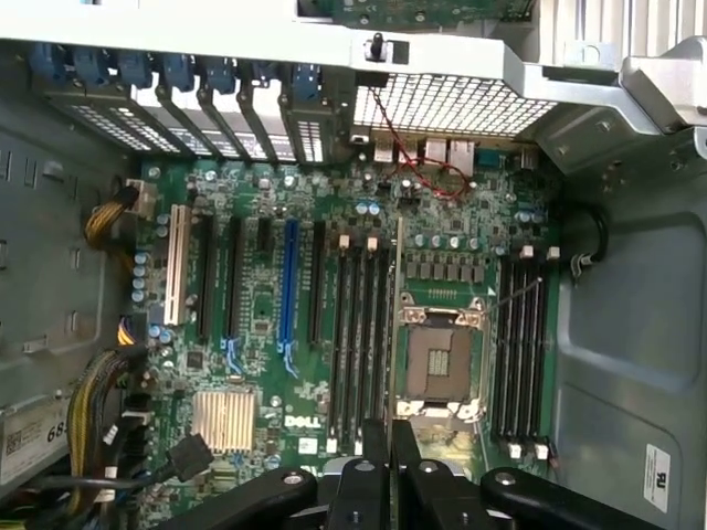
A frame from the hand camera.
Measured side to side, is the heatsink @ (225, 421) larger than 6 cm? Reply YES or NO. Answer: NO
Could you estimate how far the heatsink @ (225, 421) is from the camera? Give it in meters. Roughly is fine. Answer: approximately 0.32 m
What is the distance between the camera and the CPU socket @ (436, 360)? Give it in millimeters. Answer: approximately 331 mm
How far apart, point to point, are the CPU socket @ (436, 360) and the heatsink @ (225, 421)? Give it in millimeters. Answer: approximately 163 mm
